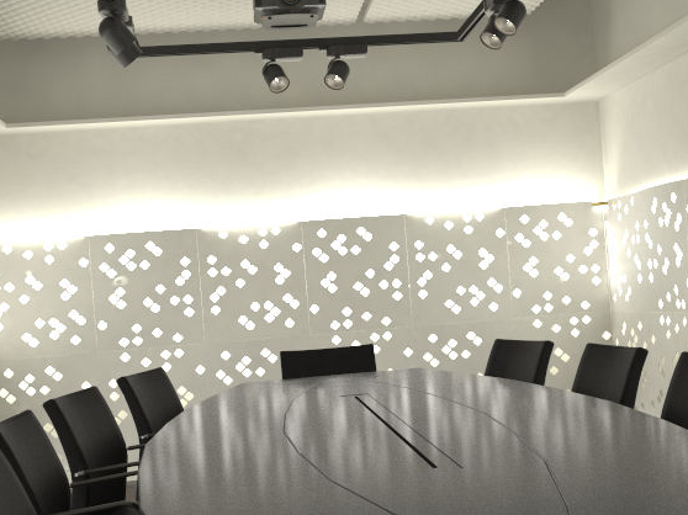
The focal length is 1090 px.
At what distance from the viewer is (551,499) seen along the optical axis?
1.69 meters

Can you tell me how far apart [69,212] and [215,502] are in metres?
4.65

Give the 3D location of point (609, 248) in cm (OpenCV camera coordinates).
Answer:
(156, -5, 637)

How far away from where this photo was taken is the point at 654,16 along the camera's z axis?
18.6 ft

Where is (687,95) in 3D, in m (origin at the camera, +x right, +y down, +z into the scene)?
(1.68, -0.79, 5.31)

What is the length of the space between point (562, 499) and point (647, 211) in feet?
14.0

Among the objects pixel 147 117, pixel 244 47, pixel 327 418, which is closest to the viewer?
pixel 327 418

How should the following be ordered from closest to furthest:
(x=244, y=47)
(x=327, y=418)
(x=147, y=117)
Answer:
1. (x=327, y=418)
2. (x=244, y=47)
3. (x=147, y=117)

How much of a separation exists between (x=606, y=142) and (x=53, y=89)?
324 cm

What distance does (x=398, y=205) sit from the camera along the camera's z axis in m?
6.47

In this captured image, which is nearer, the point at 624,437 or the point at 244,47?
the point at 624,437

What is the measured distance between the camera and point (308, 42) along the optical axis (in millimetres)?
4786

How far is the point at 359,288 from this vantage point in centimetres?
643

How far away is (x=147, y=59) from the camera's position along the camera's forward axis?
20.9 ft

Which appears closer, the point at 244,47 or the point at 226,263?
the point at 244,47

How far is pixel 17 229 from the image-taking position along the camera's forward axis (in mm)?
6259

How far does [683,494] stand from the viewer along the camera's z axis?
164cm

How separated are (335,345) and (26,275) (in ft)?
5.80

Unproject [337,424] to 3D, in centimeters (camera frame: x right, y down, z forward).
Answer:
(-2, 44, 285)

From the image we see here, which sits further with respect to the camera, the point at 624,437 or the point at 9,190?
the point at 9,190

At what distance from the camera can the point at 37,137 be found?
20.6 ft

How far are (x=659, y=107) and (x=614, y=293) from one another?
1.19 m

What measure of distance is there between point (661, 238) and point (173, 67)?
9.55 ft
